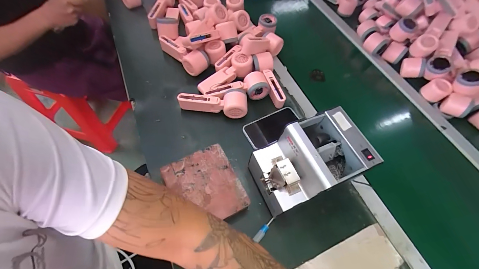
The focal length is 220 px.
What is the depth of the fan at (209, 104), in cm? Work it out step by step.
Opposite edges: (180, 107), (247, 103)
Actual span: about 16.4 cm
Span in pixels = sqrt((247 - 180)^2 + (107 - 103)^2) = 67 px
Depth = focal length * actual span / span in pixels = 220 * 16.4 / 67 = 53.9 cm
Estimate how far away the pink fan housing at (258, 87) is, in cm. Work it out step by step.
Opposite edges: (251, 72), (262, 98)
Actual span: about 7.6 cm
Span in pixels = sqrt((262 - 251)^2 + (98 - 72)^2) = 28 px
Depth = focal length * actual span / span in pixels = 220 * 7.6 / 28 = 59.7 cm
